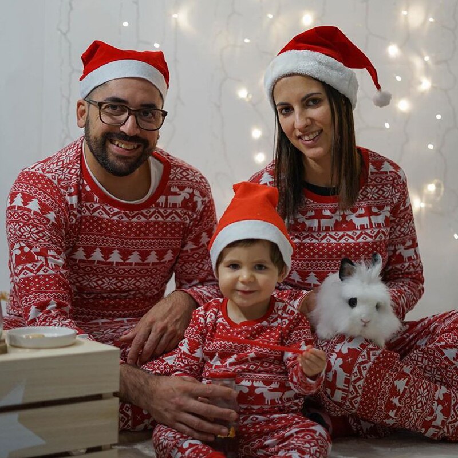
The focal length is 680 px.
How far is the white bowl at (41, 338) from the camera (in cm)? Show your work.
Opposite edges: (6, 337), (76, 337)
True span ≈ 13.8 cm
Span in the image = 76 − 6 = 70 px
Distance from the camera = focal length × true span ÷ span in the image = 680 × 13.8 ÷ 70 = 134.1 cm
